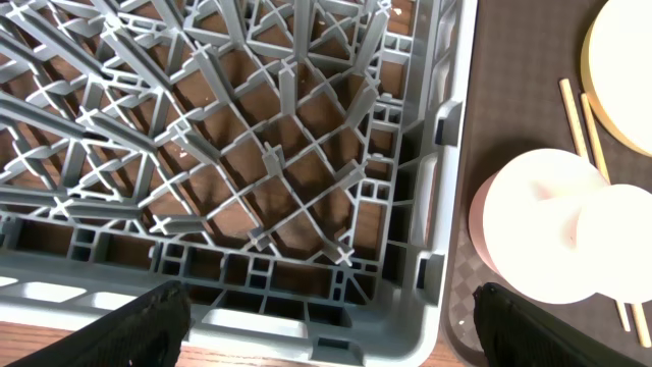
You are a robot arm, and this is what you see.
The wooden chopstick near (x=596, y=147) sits fourteen inches from the gripper's fingertips.
